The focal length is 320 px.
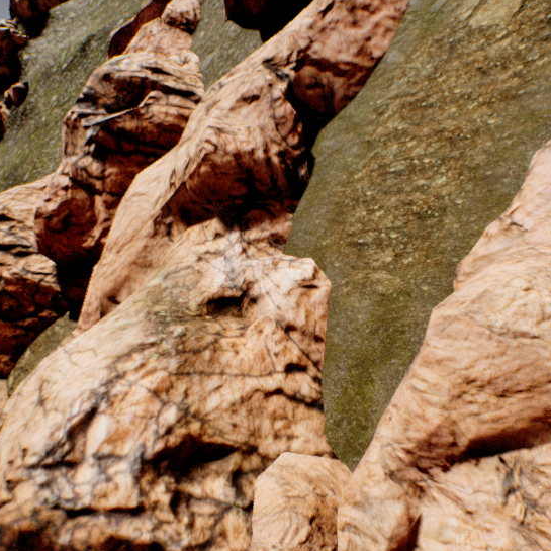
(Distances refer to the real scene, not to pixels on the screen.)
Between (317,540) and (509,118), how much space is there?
13.0 m

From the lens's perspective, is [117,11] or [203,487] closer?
[203,487]

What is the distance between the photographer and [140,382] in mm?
8642

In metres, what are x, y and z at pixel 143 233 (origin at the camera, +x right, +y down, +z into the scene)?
(-6.89, -2.18, 16.99)

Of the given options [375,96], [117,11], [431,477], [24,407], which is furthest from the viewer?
[117,11]

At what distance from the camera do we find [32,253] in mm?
24596

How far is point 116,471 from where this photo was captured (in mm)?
7241

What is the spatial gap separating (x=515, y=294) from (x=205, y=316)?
862 cm

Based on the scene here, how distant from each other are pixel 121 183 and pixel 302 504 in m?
20.8

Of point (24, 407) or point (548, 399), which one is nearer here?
point (548, 399)

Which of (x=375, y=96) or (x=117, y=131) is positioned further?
(x=117, y=131)

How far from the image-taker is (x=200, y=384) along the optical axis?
891 cm

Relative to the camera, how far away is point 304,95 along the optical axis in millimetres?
15207

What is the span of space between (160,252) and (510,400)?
1470 centimetres

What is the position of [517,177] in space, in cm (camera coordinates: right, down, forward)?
(711, -286, 959)

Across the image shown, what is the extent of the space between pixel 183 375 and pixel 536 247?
915 cm

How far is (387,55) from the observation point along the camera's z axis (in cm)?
1491

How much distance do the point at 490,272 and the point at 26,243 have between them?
97.9ft

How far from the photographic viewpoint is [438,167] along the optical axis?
11.1m

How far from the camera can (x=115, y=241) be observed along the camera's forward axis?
1849 centimetres

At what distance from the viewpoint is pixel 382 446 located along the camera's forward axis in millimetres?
7342

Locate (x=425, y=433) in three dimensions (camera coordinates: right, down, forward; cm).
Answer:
(322, 340, 681)

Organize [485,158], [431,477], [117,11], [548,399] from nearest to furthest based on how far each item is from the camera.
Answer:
[548,399] → [431,477] → [485,158] → [117,11]
